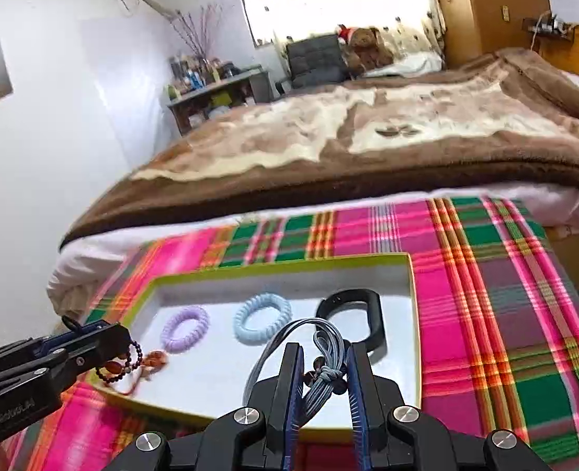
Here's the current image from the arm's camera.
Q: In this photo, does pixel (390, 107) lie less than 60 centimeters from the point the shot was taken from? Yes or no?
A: No.
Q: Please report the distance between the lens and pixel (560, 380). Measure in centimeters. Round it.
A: That's 14 centimeters.
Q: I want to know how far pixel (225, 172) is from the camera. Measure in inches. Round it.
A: Roughly 32 inches from the viewpoint.
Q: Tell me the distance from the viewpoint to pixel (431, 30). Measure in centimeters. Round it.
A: I'd estimate 192 centimeters.
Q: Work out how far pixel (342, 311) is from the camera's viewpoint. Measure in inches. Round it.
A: It's 10 inches away.
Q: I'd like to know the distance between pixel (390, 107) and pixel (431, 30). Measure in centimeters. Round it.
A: Just about 155 centimeters.
